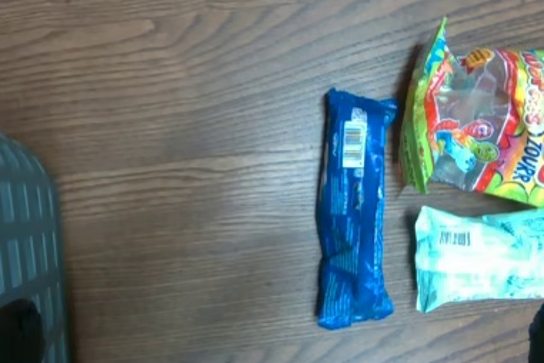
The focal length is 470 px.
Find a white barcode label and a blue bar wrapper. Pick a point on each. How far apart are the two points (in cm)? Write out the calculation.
White barcode label: pixel (353, 127), depth ≈ 36.2 cm
Blue bar wrapper: pixel (356, 302), depth ≈ 35.3 cm
Gap in the image plane ≈ 13.3 cm
Depth gap = 36.2 - 35.3 = 0.9 cm
Distance = √(gap in the image plane² + depth gap²) = √(13.3² + 0.9²) = 13.3 cm
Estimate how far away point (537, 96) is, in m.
0.352
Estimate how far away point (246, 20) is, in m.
0.393
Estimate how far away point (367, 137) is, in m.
0.362
